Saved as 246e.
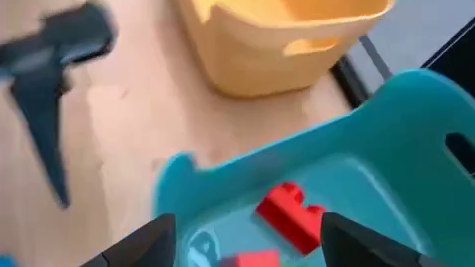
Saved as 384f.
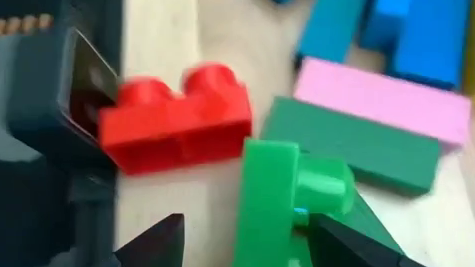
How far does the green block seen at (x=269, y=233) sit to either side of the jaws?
right by 8 mm
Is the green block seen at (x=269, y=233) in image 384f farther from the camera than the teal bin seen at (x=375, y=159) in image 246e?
no
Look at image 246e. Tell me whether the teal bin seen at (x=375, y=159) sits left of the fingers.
no
